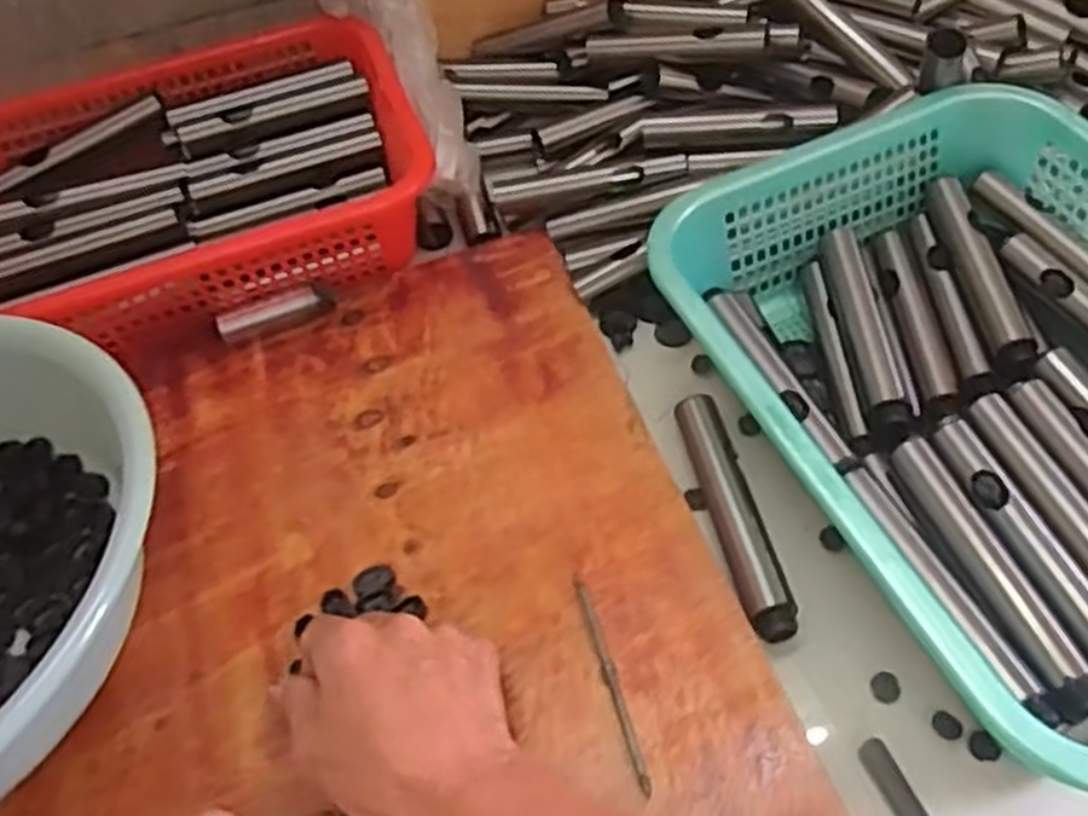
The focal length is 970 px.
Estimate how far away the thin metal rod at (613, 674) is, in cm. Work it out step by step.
Edge pixels: (575, 573), (649, 797)
True size ~ 11.8 cm
Size in the image = sqrt((649 - 575)**2 + (797 - 573)**2) = 236 px
Distance from the camera = focal length * true size / size in the image = 970 * 11.8 / 236 = 48.5 cm
